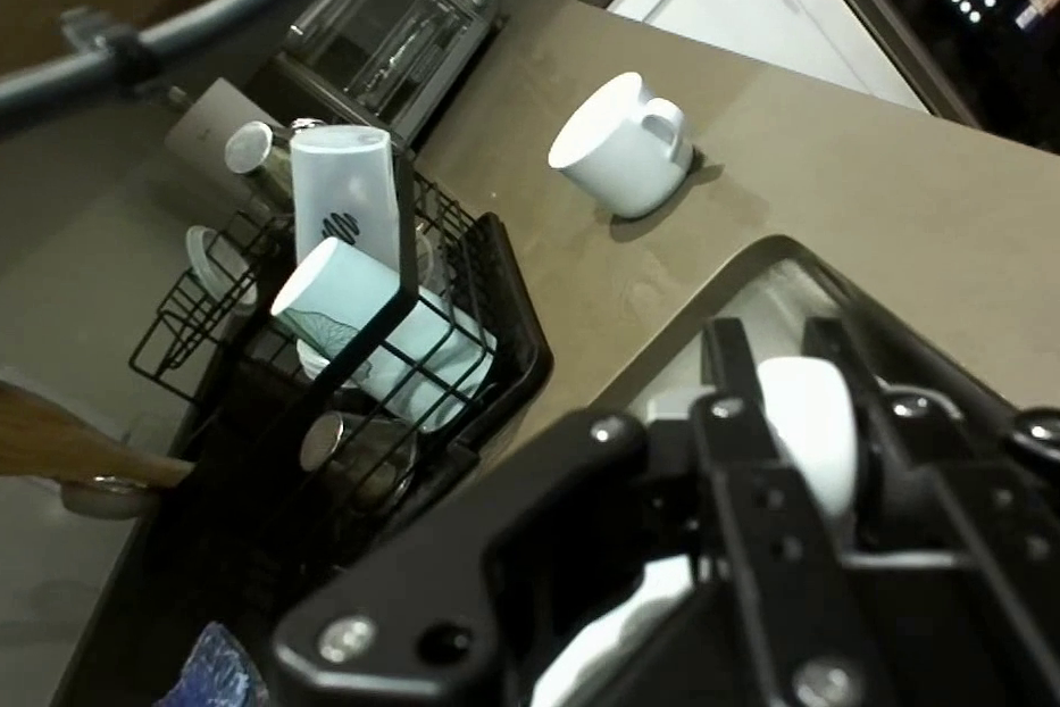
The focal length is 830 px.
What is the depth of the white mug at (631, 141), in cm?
58.6
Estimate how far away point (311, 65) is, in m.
1.496
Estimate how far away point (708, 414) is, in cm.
12.8
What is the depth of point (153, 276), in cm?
98.0
